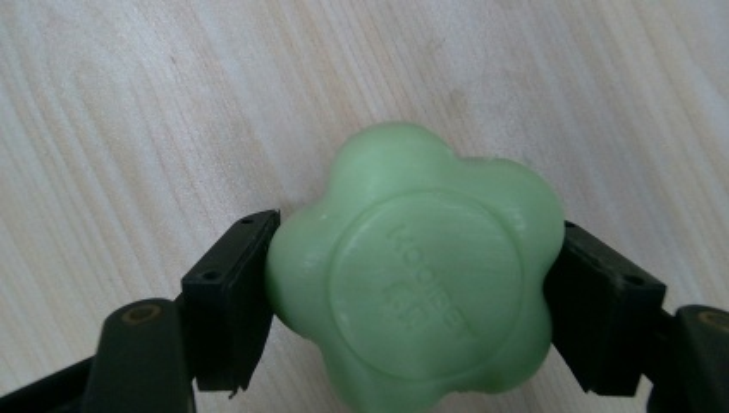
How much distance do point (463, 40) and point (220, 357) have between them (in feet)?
0.323

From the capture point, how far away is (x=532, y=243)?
7.1 cm

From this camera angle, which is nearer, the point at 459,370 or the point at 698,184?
the point at 459,370

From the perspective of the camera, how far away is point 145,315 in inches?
2.50

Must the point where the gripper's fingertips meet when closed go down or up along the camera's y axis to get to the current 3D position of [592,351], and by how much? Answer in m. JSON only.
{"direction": "down", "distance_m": 0.021}

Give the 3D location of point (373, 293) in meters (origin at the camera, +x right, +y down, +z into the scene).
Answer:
(0.002, 0.016, 0.069)

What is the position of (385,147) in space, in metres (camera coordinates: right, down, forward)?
(0.004, -0.011, 0.071)

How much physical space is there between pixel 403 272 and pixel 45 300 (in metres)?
0.111

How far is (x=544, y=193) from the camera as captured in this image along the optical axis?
0.074m

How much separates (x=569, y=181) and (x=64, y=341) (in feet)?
0.516

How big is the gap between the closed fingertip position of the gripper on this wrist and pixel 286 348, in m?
0.049

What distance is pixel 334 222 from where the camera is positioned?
0.070 metres

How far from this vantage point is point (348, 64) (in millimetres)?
105

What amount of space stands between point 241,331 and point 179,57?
3.08 inches

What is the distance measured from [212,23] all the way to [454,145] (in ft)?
0.249

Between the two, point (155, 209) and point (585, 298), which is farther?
point (155, 209)

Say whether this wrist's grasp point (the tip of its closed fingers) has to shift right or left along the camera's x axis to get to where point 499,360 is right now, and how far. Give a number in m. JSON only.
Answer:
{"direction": "right", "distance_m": 0.018}

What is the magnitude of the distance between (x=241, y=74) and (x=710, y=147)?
0.449 feet

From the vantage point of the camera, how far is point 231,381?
0.069 m

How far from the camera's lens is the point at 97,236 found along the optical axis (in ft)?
0.355

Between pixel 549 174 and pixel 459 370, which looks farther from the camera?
pixel 549 174

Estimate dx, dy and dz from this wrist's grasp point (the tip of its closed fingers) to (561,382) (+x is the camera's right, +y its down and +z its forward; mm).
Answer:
(53, 49, 3)

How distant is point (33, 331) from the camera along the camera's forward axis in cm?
11.1

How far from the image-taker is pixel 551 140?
107 mm

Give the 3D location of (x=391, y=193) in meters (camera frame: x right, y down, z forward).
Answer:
(0.005, -0.002, 0.067)
